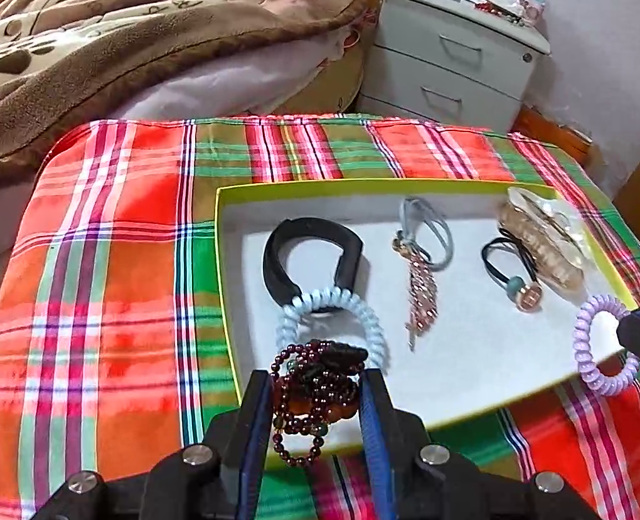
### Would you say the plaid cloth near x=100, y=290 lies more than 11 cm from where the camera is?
yes

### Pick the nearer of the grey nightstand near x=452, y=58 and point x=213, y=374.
point x=213, y=374

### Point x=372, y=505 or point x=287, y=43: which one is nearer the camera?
point x=372, y=505

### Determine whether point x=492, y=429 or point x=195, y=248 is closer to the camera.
point x=492, y=429

